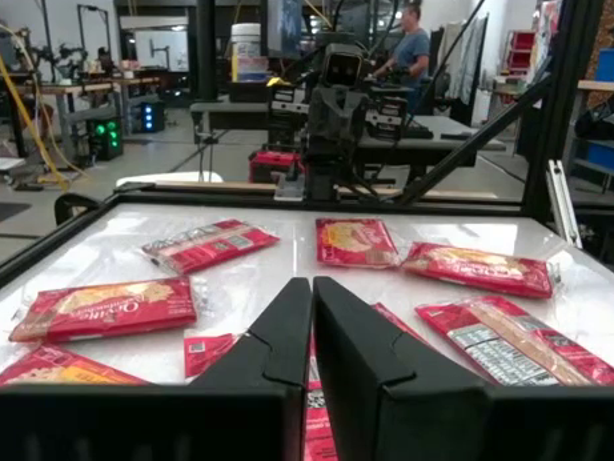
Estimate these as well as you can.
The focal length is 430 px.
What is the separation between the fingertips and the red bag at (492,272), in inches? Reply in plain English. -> From the fingertips, the distance to the red bag at (492,272) comes to 17.7 inches.
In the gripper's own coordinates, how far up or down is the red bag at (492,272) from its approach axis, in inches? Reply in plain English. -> In gripper coordinates, the vertical correction needed to align with the red bag at (492,272) is 6.4 inches down.
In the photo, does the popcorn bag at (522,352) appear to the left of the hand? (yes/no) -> no
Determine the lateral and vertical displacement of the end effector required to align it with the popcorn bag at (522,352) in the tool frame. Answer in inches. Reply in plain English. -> To center the popcorn bag at (522,352) on the tool axis, the gripper moves 7.7 inches to the right and 6.5 inches down.
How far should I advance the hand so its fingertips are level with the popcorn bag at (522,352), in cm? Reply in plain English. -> For the fingertips to be even with the popcorn bag at (522,352), the arm must advance 20.2 centimeters.
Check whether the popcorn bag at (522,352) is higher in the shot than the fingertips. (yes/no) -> No.
